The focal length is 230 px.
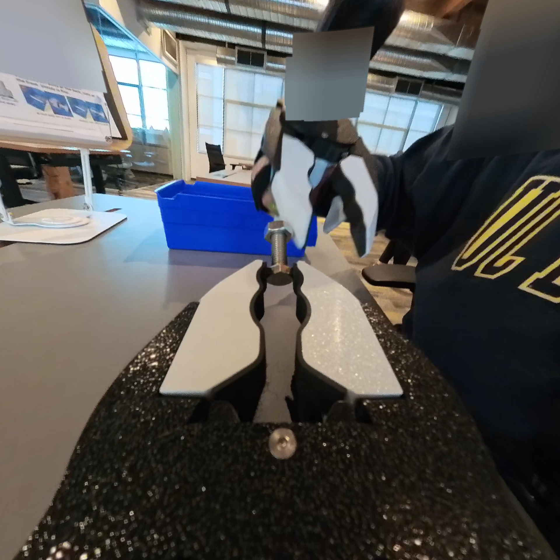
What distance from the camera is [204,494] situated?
0.043 meters

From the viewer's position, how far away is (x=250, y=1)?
3274mm

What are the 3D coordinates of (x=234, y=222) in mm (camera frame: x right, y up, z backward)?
(-82, 105, -426)

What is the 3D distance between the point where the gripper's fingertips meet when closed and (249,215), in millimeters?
302

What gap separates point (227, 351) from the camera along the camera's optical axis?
0.244 feet

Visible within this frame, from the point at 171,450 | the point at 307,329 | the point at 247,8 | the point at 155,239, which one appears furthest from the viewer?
the point at 247,8

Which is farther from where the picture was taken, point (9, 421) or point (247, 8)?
point (247, 8)

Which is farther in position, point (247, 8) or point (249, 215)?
point (247, 8)

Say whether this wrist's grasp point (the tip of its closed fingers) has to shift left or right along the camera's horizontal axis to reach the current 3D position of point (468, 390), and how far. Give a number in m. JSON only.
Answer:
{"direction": "right", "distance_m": 0.135}

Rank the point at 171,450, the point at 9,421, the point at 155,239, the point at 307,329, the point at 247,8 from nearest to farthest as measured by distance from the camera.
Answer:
1. the point at 171,450
2. the point at 307,329
3. the point at 9,421
4. the point at 155,239
5. the point at 247,8

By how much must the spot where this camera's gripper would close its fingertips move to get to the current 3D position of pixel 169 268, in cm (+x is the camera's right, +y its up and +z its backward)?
(-17.6, 0.9, -22.9)

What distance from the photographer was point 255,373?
0.070 meters

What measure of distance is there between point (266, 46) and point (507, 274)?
18.758ft

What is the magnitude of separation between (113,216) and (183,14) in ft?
17.267

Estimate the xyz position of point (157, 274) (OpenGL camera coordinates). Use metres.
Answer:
(-0.183, 0.009, -0.351)

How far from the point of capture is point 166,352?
74 mm

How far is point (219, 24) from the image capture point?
379.0 centimetres

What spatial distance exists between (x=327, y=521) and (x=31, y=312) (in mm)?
337

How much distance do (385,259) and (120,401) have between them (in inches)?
85.08

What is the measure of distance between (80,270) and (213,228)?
0.671ft

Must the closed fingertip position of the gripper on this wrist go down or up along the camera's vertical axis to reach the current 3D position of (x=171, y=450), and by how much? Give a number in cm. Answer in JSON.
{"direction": "down", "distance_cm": 4.4}

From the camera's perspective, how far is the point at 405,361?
7.2 cm

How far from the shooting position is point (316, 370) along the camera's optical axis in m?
0.069

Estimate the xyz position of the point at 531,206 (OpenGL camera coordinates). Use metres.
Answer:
(0.190, 0.055, -0.177)

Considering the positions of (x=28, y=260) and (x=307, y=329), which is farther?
(x=28, y=260)

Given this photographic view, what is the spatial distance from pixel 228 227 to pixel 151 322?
231 mm

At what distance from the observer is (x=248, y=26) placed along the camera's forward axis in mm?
3767
